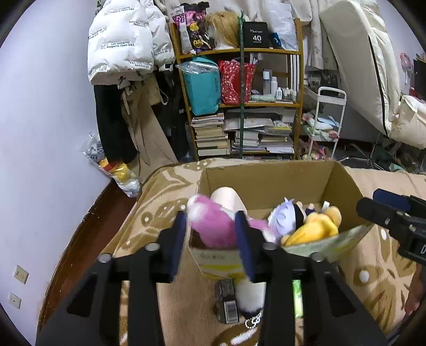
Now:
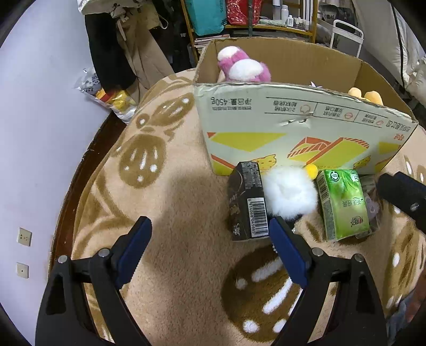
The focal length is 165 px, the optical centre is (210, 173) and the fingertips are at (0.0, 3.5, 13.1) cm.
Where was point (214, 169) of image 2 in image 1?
[204, 276]
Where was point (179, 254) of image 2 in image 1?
[180, 327]
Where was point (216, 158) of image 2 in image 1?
[205, 272]
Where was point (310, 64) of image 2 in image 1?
[286, 179]
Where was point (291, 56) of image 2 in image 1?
[269, 176]
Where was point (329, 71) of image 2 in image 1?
[303, 180]
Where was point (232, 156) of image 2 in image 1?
[216, 272]
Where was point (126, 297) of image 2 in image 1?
out of view
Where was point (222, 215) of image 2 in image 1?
[210, 305]
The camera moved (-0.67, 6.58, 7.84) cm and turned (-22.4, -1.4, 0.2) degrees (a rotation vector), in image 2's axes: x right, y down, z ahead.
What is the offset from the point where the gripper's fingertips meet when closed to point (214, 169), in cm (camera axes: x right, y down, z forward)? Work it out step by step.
In image 1: (204, 276)
Lens distortion: too large to triangulate
Depth: about 17.2 cm
Right of the camera = (x - centre x) * depth / focal length = (214 - 210) * 17.2 / 165 = 0.4 cm
Down from the camera = (y - centre y) * depth / focal length = (169 - 173) * 17.2 / 165 = -0.4 cm
From the fingertips = (right, down, depth) - fingertips = (0.4, -0.4, 17.2) - (0.0, 3.5, 13.1) = (0.4, -3.9, 4.1) cm
Is that point where the fingertips would close? no
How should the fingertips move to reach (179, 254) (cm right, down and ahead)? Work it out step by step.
In image 1: (180, 327)
Lens distortion: too large to triangulate
Depth: about 15.5 cm
Right of the camera: about -3.3 cm
Down from the camera: about 8.5 cm
From the fingertips = (right, down, depth) - fingertips = (-3.3, 8.5, 15.5) - (0.0, 3.5, 13.1) = (-3.3, 5.0, 2.4) cm
Is that point where the fingertips would close? no
